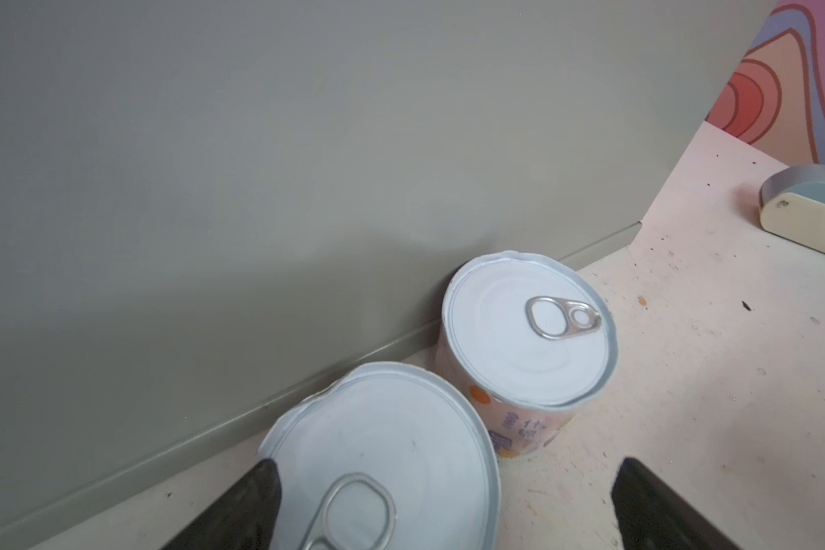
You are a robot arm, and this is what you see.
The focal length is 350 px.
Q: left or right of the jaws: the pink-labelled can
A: right
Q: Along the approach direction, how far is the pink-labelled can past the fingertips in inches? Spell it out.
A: two inches
